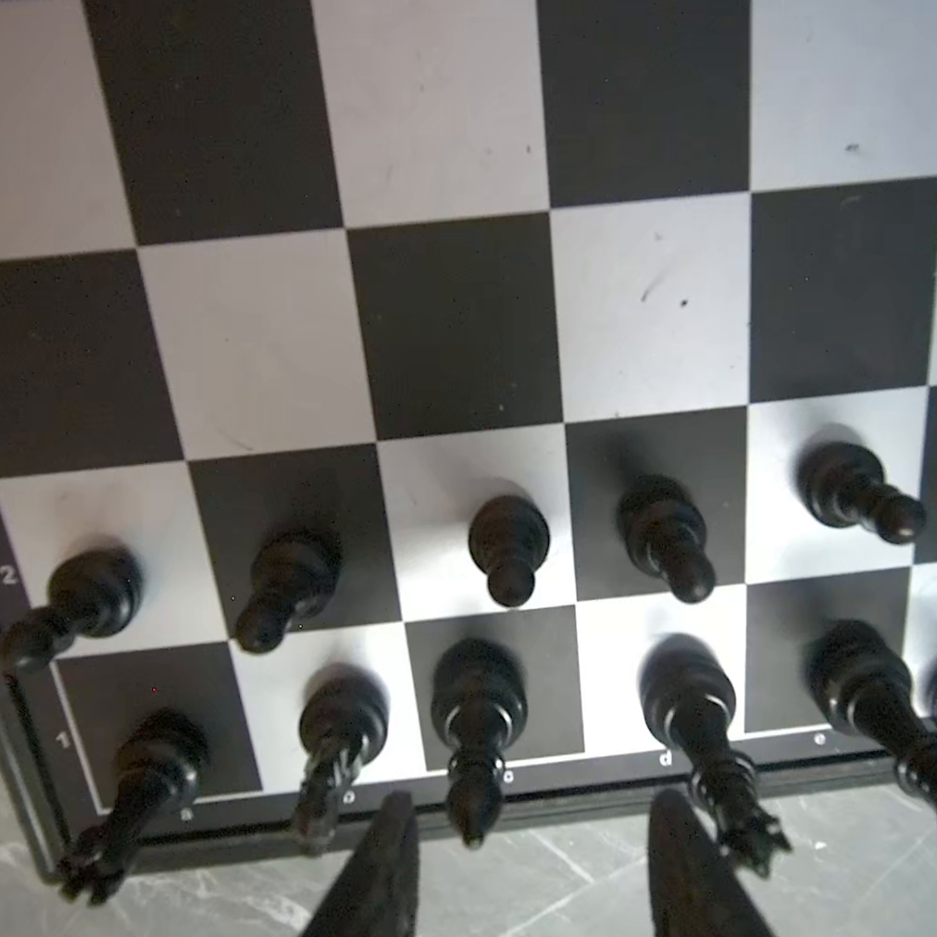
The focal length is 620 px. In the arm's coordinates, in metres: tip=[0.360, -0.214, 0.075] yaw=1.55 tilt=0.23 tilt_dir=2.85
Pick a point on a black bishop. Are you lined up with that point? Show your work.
Black bishop: pixel (477, 726)
Where the gripper would land: (519, 694)
Offset right in the image ~ -0.009 m
Offset up in the image ~ -0.003 m
Image right, in the arm's axes = (cos(yaw), sin(yaw)) = (cos(1.55), sin(1.55)) = (0.021, 1.000)
Image up, in the arm's axes = (-sin(yaw), cos(yaw)) = (-1.000, 0.021)
Move = offset right * image right + offset up * image up = -0.009 * (0.021, 1.000) + (-0.003) * (-1.000, 0.021) = (0.003, -0.009) m
Target = tip + move = (0.360, -0.214) + (0.003, -0.009) = (0.363, -0.223) m
Length of the move = sqrt(0.003**2 + (-0.009)**2) = 0.009 m
Lined up (within 0.02 m)? 0.009 < 0.02, so yes
